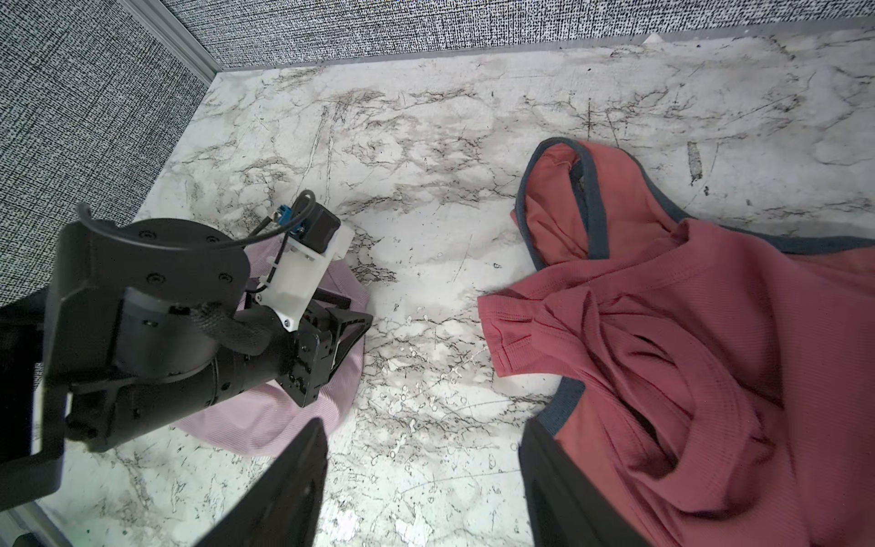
Identify whether the coral-red garment at (709, 333) is left or right of the gripper in the image. Format: JSON -> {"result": "right"}
After a 3 inches push forward along its pointing axis, is the end effector still shy of the pale pink cloth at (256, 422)? Format: JSON -> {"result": true}
Is the target, the pale pink cloth, left or right of where the fingers are? Format: JSON -> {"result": "left"}
Would a 2 inches advance of the TCP along its approach vector fall short of the coral-red garment at (709, 333)? Format: JSON -> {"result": true}
